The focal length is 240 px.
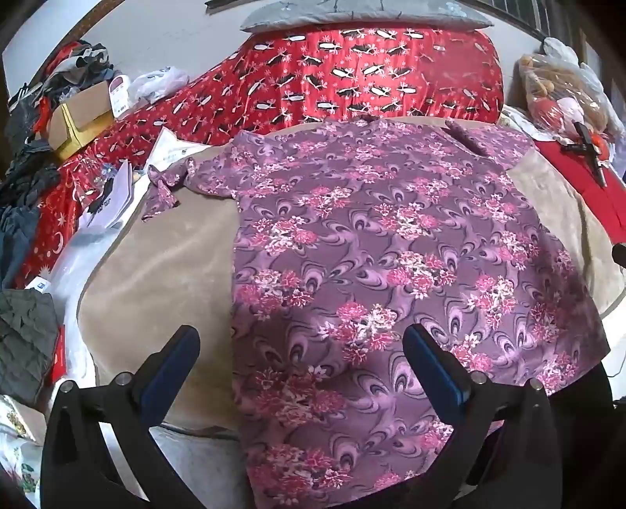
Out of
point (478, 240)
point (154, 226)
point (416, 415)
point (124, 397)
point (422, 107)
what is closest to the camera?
point (124, 397)

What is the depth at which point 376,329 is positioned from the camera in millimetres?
191

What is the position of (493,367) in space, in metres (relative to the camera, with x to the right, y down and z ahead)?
(0.177, 0.104, 0.153)

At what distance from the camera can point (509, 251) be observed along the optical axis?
0.666ft

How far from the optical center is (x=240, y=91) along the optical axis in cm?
50.1

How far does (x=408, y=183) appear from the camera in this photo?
0.969ft

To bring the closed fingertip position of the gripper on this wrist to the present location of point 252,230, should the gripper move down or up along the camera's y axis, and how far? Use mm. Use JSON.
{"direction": "up", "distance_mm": 64}

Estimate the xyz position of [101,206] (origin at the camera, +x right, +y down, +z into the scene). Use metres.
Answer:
(-0.578, -0.142, 0.497)

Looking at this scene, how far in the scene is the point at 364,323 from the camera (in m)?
0.195

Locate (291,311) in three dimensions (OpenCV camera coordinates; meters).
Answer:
(-0.011, 0.049, 0.208)

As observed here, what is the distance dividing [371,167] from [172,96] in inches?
24.52

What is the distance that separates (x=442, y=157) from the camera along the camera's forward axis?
0.335 metres

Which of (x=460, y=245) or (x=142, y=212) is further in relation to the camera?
(x=142, y=212)

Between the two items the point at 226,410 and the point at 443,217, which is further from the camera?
the point at 443,217

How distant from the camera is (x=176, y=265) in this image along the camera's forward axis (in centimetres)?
26.7

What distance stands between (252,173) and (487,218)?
0.346 metres

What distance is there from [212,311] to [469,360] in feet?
0.816

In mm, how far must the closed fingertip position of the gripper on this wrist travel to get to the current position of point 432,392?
80

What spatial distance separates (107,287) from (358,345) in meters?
0.348

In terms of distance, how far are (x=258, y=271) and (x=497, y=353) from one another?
0.255 m

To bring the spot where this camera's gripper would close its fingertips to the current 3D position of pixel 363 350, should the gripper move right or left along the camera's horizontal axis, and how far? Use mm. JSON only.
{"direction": "right", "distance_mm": 50}

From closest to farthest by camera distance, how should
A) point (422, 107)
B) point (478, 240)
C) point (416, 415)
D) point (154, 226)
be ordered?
point (416, 415) → point (478, 240) → point (154, 226) → point (422, 107)

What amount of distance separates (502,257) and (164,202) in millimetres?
496

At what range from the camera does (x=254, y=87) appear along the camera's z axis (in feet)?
1.622

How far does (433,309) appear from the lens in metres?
0.192

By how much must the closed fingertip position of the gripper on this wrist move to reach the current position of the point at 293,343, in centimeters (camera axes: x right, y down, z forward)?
(-0.8, 3.8, 6.2)

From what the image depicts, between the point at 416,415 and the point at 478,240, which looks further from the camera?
the point at 478,240
